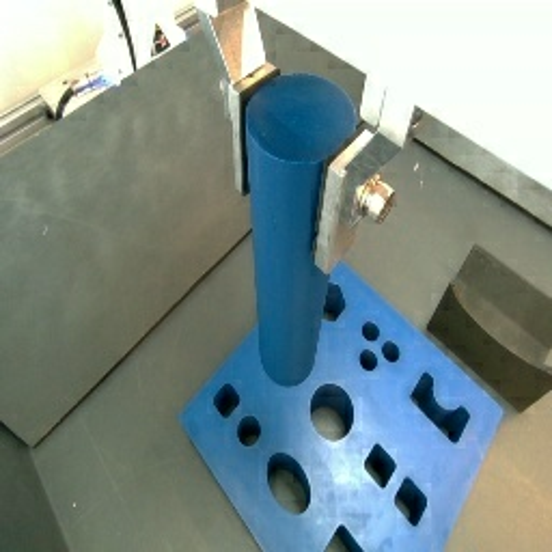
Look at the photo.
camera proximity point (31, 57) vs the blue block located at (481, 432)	The blue block located at (481, 432).
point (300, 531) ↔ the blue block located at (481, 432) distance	185 mm.
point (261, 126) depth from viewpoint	121 mm.
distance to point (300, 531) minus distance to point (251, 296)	-168 mm.
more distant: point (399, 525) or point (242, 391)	Point (242, 391).
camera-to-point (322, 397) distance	364 mm.
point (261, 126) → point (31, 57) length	798 mm.
